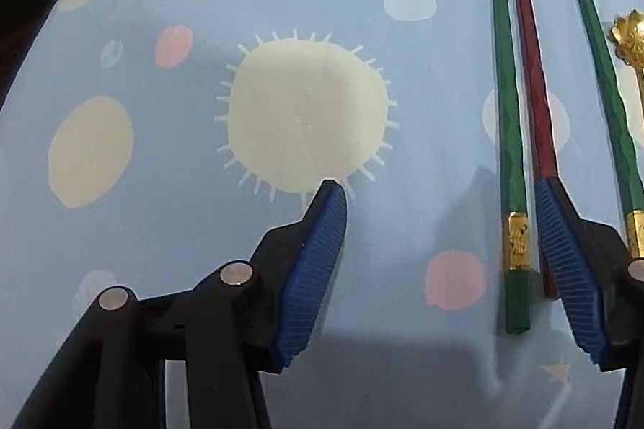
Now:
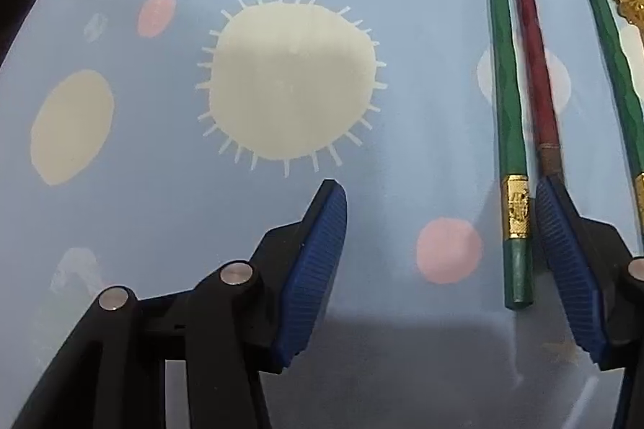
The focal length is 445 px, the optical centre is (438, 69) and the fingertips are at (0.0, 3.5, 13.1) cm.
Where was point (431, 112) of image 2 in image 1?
[439, 151]
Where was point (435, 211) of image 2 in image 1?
[442, 243]
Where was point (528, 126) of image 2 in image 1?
[529, 165]
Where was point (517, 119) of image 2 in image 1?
[519, 158]
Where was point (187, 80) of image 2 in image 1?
[206, 113]
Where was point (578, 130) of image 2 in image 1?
[575, 168]
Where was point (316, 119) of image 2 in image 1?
[331, 155]
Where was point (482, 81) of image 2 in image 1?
[487, 123]
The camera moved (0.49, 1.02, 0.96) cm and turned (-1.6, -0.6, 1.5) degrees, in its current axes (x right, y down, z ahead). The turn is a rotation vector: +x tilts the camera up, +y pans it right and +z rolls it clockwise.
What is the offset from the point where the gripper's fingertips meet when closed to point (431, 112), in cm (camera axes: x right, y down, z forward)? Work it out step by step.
Same point in image 1: (439, 151)
Lens distortion: small
With the camera's turn undone = (439, 151) rotated by (1.6, 0.6, -1.5) degrees = (446, 138)
Shift in y = 138 − 112 = 26 px
Pixels from centre = 138 − 69 = 69 px
Depth = (focal length × move down − pixels from centre × move ahead) / shift = (445 × 1.02 − 69 × 0.96) / 26 = (453.9 − 66.24) / 26 = 387.66 / 26 = 14.9 cm
Right of the camera = (x − centre x) × depth / focal length = (431 − 438) × 14.9 / 445 = -0.2 cm
Down from the camera = (y − centre y) × depth / focal length = (112 − 69) × 14.9 / 445 = 1.4 cm
Offset = (right, down, depth) − fingertips = (-0.2, 1.4, 14.9) − (0.0, 3.5, 13.1) = (-0.2, -2.1, 1.8) cm
Between the fingers? no
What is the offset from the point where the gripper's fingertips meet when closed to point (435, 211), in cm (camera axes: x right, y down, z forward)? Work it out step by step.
Same point in image 1: (442, 243)
Lens distortion: too large to triangulate
Depth ≈ 12.5 cm
Right of the camera = (x − centre x) × depth / focal length = (435 − 438) × 12.5 / 445 = -0.1 cm
Down from the camera = (y − centre y) × depth / focal length = (211 − 69) × 12.5 / 445 = 4.0 cm
Offset = (right, down, depth) − fingertips = (-0.1, 4.0, 12.5) − (0.0, 3.5, 13.1) = (-0.1, 0.5, -0.6) cm
Between the fingers? yes
